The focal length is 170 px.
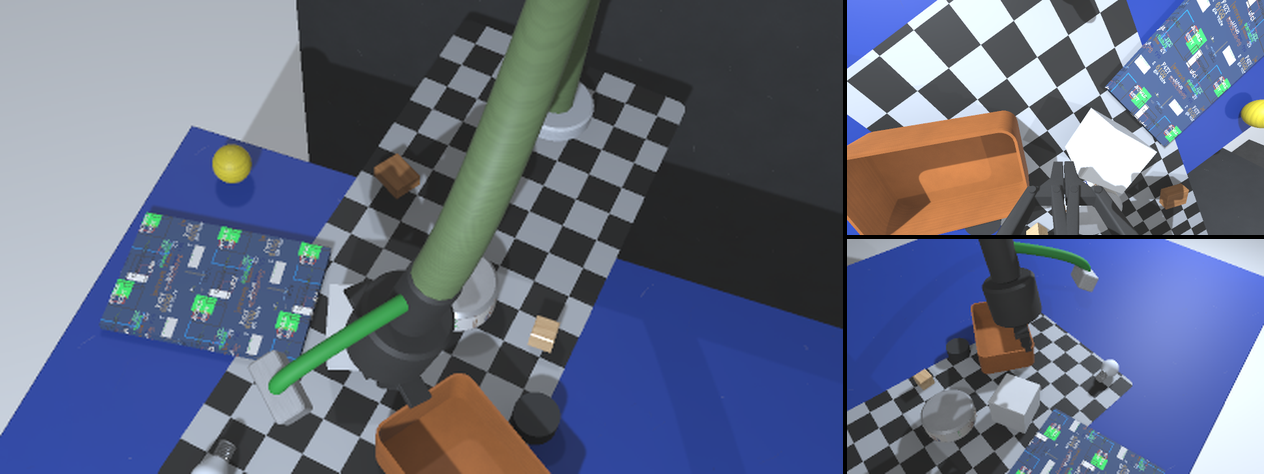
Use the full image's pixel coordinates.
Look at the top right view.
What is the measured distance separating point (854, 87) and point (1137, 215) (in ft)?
1.43

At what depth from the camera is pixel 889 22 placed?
15.1 cm

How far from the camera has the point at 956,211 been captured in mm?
207

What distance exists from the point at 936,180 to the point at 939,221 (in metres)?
0.05

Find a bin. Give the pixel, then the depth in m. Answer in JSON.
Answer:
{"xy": [935, 175], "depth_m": 0.211}

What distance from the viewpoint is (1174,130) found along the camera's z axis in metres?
0.25

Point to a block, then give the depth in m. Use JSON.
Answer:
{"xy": [1108, 153], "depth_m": 0.173}

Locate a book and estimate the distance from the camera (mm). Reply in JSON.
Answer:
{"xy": [1190, 63], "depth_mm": 214}

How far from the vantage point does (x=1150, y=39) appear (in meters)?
0.20

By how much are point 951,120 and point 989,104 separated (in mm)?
43

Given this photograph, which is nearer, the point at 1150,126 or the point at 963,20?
the point at 963,20

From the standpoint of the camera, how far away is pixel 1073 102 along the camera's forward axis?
8.41 inches

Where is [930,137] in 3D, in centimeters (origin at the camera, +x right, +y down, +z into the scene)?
(-11.1, 1.8, 15.4)

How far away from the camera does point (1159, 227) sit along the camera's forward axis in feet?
1.17

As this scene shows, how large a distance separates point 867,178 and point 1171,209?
18.40 inches

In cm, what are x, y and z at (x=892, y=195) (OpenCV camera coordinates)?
(-19.4, 9.3, 20.6)

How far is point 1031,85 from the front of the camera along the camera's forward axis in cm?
19.5

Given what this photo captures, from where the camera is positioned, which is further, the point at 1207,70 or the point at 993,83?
the point at 1207,70

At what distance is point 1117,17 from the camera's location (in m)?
0.19

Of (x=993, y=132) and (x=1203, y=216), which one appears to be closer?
(x=993, y=132)

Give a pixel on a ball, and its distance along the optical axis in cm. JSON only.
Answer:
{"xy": [1253, 114], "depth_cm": 25.0}
